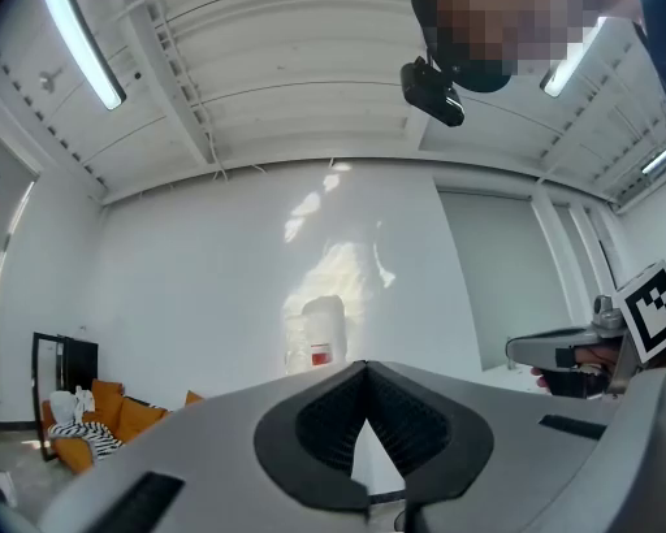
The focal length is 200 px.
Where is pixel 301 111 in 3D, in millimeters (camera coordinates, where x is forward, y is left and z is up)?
(1461, 316, 1347)

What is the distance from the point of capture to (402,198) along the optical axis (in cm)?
163.3

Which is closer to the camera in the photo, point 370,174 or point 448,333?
point 448,333

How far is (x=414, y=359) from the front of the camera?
116.8 cm

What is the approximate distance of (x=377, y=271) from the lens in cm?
140.8

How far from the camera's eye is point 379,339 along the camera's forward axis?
123.8cm

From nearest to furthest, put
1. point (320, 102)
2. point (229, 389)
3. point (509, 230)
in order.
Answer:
point (229, 389) → point (320, 102) → point (509, 230)

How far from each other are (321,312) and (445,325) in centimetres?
88.5

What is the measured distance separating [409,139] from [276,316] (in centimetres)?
188.7

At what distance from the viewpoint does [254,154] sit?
171.7cm

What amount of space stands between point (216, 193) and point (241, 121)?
2.375ft

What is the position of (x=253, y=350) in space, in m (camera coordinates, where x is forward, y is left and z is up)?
(1.272, 0.560, -0.571)

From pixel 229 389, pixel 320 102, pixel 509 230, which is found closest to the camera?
pixel 229 389

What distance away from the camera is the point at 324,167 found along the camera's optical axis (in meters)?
1.819

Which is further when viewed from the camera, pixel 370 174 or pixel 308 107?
pixel 370 174

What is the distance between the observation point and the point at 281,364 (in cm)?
122.2

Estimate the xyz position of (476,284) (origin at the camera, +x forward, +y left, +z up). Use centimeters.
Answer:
(144.0, -125.1, -15.7)

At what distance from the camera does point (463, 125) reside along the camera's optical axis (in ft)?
4.680

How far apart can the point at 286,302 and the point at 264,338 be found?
0.965 feet

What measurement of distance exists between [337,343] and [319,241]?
772 millimetres

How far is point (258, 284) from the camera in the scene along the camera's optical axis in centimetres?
144.2

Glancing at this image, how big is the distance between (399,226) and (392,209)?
0.178 meters

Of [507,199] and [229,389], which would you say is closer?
[229,389]
